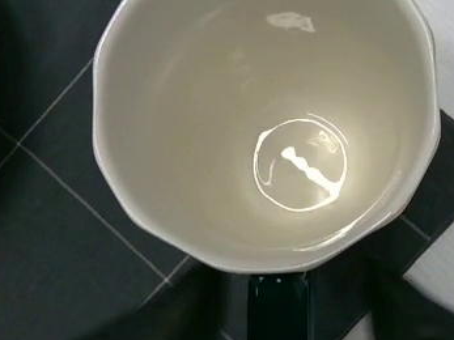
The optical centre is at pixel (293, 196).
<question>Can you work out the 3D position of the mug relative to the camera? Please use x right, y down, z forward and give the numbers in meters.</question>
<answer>(-0.007, -0.021, 0.144)</answer>
